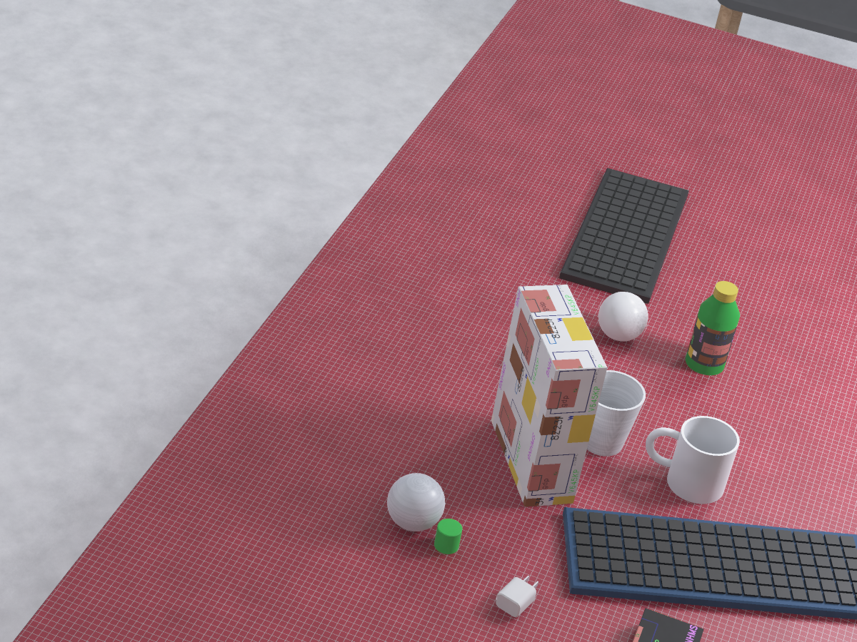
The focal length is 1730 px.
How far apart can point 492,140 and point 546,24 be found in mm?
422

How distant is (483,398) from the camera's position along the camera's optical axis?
2.204 m

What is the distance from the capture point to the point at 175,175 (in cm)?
371.2

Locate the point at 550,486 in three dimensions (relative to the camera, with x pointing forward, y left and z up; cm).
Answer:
(204.3, -14.4, -19.6)

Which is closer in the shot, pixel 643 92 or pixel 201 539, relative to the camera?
pixel 201 539

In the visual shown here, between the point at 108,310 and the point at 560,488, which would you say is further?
the point at 108,310

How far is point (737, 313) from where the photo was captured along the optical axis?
2259 mm

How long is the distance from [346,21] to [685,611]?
2.683m

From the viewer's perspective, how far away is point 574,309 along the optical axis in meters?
2.020

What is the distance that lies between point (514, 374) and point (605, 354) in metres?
0.275

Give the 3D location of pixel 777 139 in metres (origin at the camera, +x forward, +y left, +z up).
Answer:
(2.820, -0.569, 0.296)

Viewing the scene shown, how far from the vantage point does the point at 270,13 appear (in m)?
4.335

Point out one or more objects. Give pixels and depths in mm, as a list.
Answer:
- ball (623, 316): 2292 mm
- plug (516, 596): 1907 mm

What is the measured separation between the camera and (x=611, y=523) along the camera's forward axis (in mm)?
2028

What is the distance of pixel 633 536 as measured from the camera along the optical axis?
2.016m

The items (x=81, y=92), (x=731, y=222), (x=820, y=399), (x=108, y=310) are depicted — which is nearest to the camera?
(x=820, y=399)

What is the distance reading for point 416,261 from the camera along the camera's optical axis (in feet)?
7.942

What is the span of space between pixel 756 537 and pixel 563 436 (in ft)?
0.872
